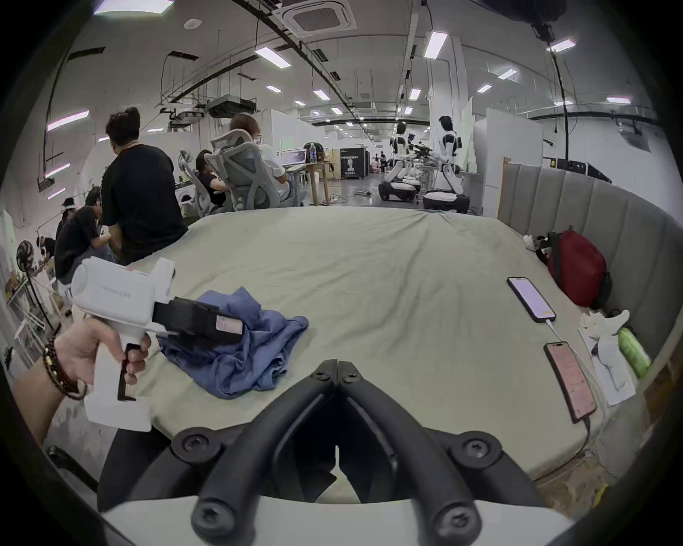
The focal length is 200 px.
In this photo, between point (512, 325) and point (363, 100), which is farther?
point (363, 100)

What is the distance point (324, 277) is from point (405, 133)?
4064mm

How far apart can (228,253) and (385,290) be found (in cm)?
50.6

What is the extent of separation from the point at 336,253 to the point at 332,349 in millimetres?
323

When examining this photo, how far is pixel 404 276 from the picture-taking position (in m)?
0.441

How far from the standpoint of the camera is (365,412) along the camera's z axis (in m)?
0.065

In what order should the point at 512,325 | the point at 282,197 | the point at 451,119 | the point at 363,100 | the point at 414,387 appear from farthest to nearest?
1. the point at 363,100
2. the point at 451,119
3. the point at 282,197
4. the point at 512,325
5. the point at 414,387

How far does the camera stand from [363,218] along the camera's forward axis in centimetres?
86.3

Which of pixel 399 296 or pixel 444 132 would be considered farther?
pixel 444 132

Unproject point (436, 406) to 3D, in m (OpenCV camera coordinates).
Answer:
(0.113, 0.160, 0.191)

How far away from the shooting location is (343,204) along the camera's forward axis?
348.3 cm

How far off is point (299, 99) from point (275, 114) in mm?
1282

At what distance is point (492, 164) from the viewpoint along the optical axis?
2092 mm

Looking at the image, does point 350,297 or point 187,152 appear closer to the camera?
point 350,297

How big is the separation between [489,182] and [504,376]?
3167mm

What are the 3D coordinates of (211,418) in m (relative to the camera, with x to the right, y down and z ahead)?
(-0.160, 0.178, 0.172)

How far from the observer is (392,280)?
431mm

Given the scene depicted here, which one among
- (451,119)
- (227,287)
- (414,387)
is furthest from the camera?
(451,119)

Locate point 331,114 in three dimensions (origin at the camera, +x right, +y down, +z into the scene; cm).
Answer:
(-35.8, -572.9, 583.2)

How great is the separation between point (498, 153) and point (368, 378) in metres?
3.344

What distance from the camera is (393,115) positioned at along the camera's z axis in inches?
217.20

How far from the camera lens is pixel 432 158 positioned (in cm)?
246.0

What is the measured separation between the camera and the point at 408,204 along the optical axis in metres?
3.324
